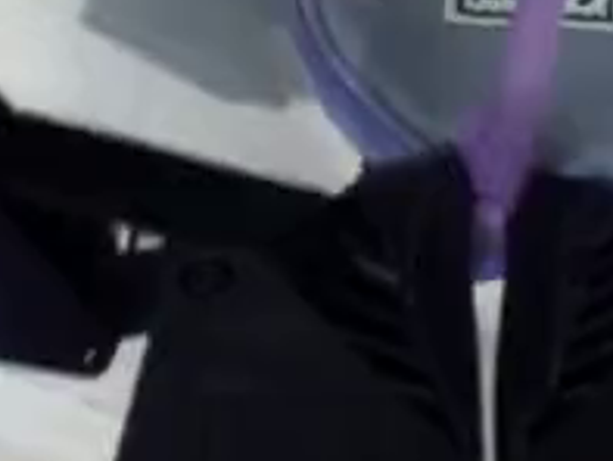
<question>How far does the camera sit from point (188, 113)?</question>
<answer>Its depth is about 13.9 inches.</answer>
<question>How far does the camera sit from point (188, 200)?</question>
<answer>Its depth is about 8.6 inches.</answer>
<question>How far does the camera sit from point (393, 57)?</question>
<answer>Its depth is about 9.3 inches.</answer>
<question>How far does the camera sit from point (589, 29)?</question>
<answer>Its depth is about 8.8 inches.</answer>
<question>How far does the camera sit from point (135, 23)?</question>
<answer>Its depth is about 13.3 inches.</answer>
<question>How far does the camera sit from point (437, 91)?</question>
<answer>Its depth is about 9.0 inches.</answer>
